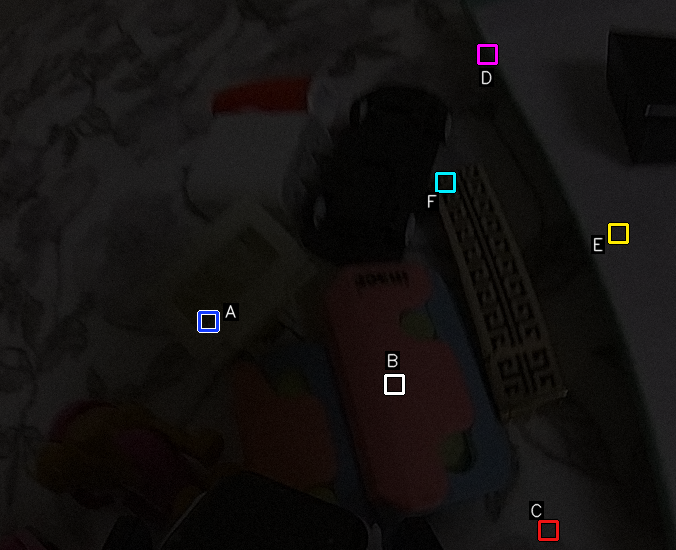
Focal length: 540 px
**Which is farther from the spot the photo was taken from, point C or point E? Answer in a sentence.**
Of point C and point E, the one with the larger depth is point E.

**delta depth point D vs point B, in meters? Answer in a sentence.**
The distance from the camera to point D minus the distance to point B comes out to 0.041 m.

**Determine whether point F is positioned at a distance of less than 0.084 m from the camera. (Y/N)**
N

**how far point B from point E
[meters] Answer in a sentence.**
The real-world distance between point B and point E is approximately 0.090 m.

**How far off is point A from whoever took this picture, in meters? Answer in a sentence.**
Point A sits 0.173 m from the camera.

